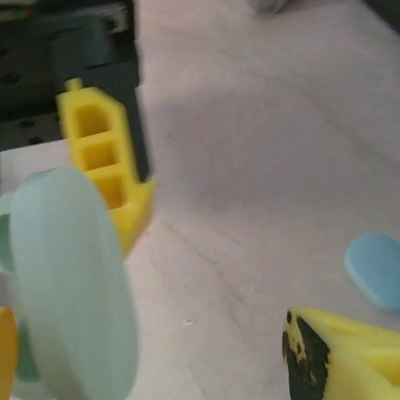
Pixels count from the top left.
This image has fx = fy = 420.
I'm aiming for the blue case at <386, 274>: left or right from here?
right
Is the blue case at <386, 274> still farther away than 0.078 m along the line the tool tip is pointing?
yes
